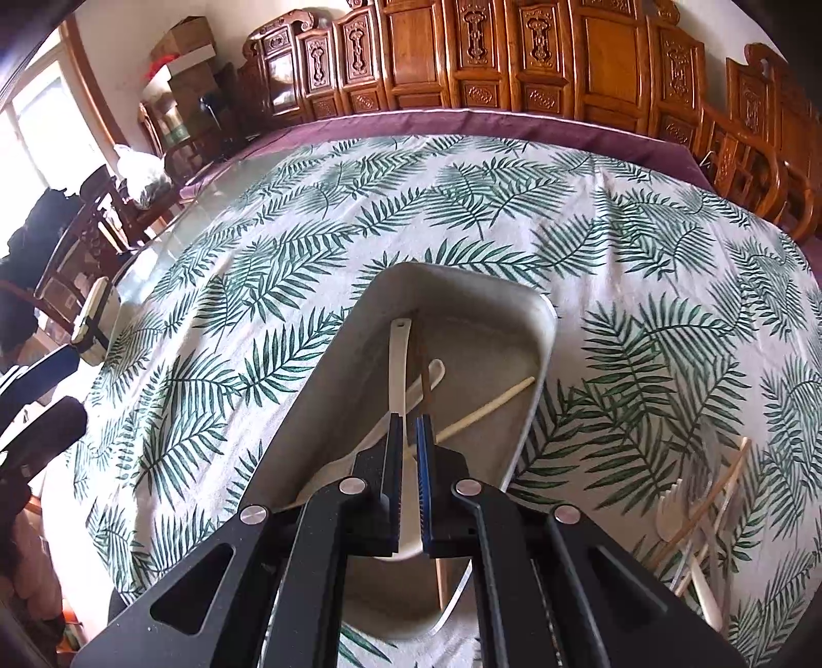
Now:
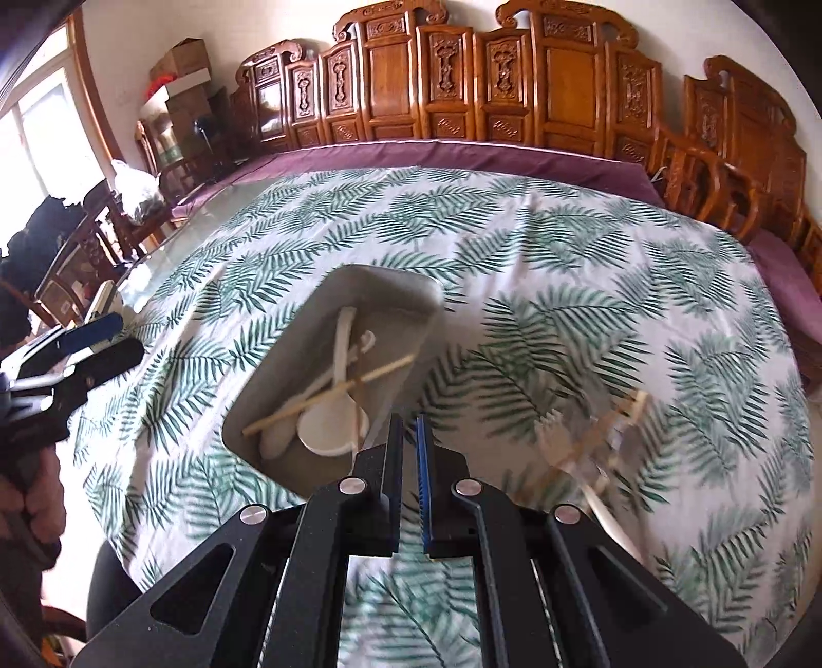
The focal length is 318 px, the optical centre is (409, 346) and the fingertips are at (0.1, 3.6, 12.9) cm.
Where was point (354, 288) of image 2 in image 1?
[410, 294]
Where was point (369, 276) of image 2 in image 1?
[430, 278]
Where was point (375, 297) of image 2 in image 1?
[437, 307]
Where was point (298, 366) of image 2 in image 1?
[338, 411]
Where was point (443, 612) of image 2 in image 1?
out of view
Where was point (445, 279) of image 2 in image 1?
[527, 280]
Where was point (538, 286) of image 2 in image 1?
[637, 296]
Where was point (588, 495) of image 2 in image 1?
[692, 568]
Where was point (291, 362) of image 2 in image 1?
[331, 400]
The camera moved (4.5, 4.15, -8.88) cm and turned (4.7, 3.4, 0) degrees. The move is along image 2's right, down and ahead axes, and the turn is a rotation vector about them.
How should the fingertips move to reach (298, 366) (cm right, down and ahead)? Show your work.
Same point in image 1: (338, 411)
Lens distortion: small
With the camera's turn undone = (338, 411) rotated by (-4.7, -3.4, 0) degrees = (316, 440)
Parallax in y = 440 - 366 = 74 px
Pixels from centre = 440 - 346 = 94 px
Depth = (focal length * move down - pixels from centre * move ahead) / parallax = (318 * 4.15 - 94 * (-8.88)) / 74 = (1319.7 - (-834.72)) / 74 = 2154.42 / 74 = 29.1 cm
Right of the camera ~ -10.6 cm
Down from the camera ~ 1.9 cm
From the fingertips = (right, down, depth) - fingertips = (-10.6, 1.9, 29.1) - (0.1, 3.6, 12.9) = (-10.7, -1.7, 16.2) cm
If I closed now, would that point be between the fingertips? no
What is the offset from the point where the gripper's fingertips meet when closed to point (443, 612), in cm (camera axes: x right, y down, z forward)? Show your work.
Same point in image 1: out of view, so can't triangulate
Estimated depth ~ 15.9 cm
Right of the camera ~ 2.3 cm
Down from the camera ~ 18.2 cm
From the fingertips = (right, down, depth) - fingertips = (2.3, 18.2, 15.9) - (0.1, 3.6, 12.9) = (2.2, 14.6, 3.0) cm
If I closed now, would that point be between the fingertips? no
